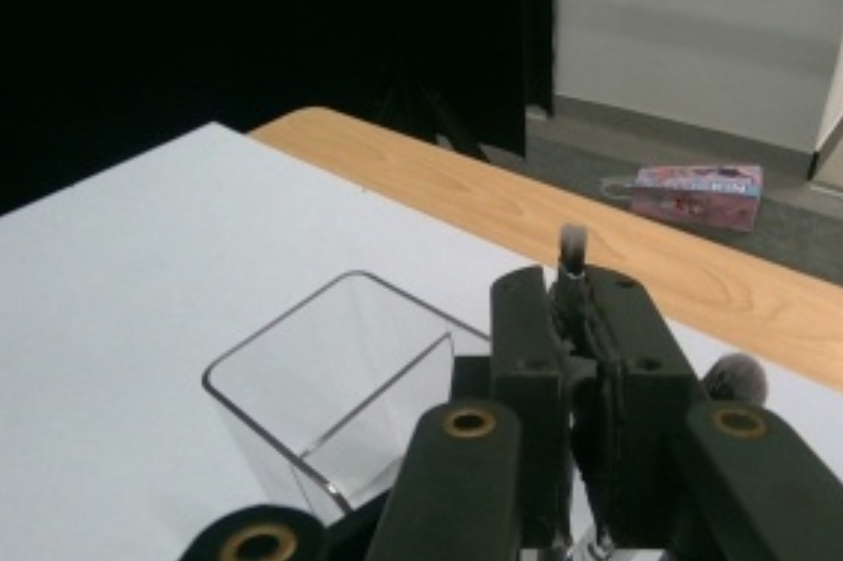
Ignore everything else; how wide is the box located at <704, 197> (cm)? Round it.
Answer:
around 13 cm
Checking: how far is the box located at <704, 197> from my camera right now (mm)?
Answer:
around 1392 mm
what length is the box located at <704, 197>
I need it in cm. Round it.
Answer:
around 27 cm
